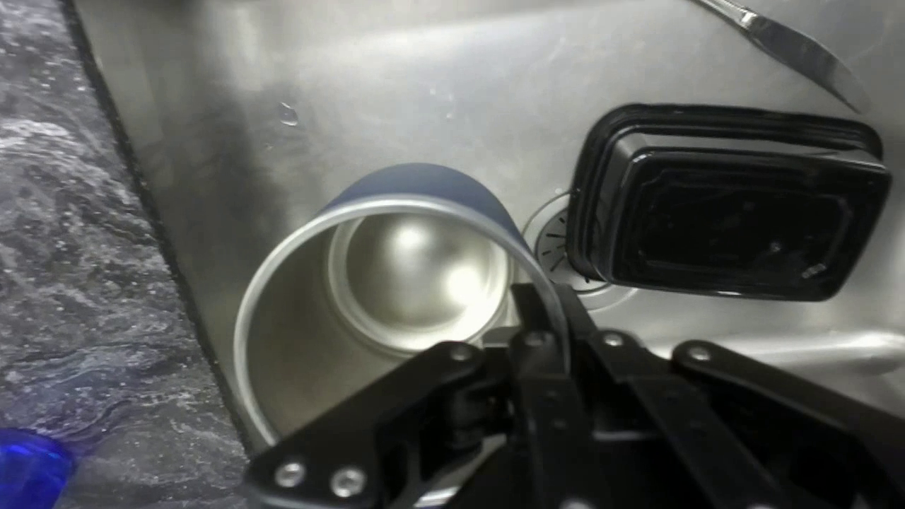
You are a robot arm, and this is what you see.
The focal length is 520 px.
Does the black container @ <732, 211> measure wider than 20 cm across? True or false?

False

What's the as-the-crow-flies distance from the drain @ <551, 247> to the knife @ <799, 56>? Answer in a sentence.

I'd say 21.5 cm.

